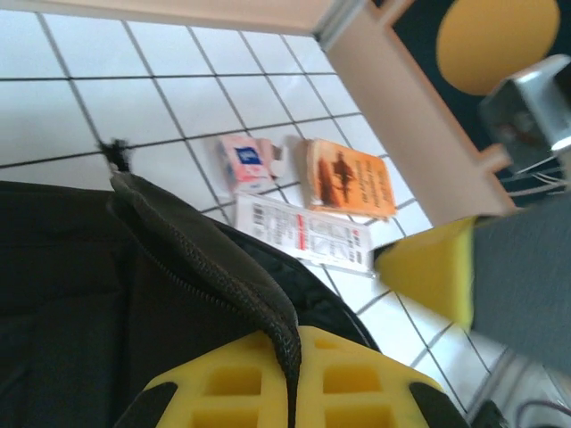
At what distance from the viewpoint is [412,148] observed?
2.392 ft

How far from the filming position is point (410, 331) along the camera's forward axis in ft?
1.671

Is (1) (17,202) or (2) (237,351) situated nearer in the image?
(2) (237,351)

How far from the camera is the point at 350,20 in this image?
75.1 centimetres

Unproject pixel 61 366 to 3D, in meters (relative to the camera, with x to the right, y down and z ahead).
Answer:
(-0.176, 0.119, 0.276)

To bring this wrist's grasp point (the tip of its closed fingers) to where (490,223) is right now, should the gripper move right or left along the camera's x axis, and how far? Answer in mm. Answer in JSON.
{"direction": "right", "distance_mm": 64}

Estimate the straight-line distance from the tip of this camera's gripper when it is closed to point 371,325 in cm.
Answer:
41.4

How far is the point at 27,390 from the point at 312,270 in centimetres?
30.9

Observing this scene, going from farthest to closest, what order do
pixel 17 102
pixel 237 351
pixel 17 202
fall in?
pixel 17 102, pixel 17 202, pixel 237 351

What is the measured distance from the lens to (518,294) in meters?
0.108

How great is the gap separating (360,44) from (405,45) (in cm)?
10.3

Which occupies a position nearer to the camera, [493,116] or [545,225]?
[545,225]

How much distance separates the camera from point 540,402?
0.596 m

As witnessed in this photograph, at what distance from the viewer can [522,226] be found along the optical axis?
0.357 ft

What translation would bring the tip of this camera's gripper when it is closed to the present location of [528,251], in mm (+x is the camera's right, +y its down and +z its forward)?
(74, -23, 14)

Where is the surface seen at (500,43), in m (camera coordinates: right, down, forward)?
(0.364, -0.290, 0.586)

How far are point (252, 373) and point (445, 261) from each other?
0.077m

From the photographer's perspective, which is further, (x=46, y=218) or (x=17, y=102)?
(x=17, y=102)

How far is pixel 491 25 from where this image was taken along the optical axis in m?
0.588

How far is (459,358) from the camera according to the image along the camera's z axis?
538 millimetres

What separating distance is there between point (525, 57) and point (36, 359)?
752mm

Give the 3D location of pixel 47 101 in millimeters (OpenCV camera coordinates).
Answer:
(-253, -123, 375)

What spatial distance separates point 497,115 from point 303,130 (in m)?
0.421

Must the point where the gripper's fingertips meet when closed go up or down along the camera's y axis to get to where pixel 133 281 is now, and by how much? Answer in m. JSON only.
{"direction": "down", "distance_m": 0.028}

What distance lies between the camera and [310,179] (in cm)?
50.7

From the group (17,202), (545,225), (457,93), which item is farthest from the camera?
(457,93)

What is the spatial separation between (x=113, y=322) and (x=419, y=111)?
2.136 ft
